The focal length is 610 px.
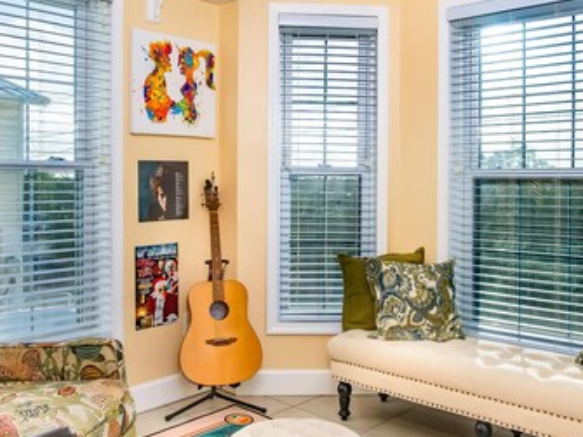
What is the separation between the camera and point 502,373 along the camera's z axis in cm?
275

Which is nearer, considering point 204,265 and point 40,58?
point 40,58

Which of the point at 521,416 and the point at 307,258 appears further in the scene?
the point at 307,258

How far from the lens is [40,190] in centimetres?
314

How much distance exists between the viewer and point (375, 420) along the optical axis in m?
3.40

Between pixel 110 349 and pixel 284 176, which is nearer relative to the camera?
pixel 110 349

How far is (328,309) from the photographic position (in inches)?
151

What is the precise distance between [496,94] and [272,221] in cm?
152

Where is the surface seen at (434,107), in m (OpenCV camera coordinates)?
(0.85, -0.66, 3.58)

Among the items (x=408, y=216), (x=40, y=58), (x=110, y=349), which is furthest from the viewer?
(x=408, y=216)

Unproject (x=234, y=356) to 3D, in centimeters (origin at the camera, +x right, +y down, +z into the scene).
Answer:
(-32, 77, 349)

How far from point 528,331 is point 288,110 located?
190cm

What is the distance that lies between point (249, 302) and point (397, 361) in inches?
43.4

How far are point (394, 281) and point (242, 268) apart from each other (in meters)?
1.00

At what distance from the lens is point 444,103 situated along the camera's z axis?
11.6 feet

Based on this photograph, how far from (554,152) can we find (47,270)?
2.70 meters

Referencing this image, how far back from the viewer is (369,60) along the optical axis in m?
3.75

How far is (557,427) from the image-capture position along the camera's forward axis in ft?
8.42

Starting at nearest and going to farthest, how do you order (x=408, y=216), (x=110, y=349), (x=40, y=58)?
(x=110, y=349) → (x=40, y=58) → (x=408, y=216)

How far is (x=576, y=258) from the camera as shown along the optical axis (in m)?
3.12

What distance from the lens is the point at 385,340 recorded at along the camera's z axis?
10.6 feet

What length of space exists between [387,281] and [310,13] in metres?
1.70

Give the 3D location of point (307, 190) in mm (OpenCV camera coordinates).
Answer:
(101, -176, 3828)
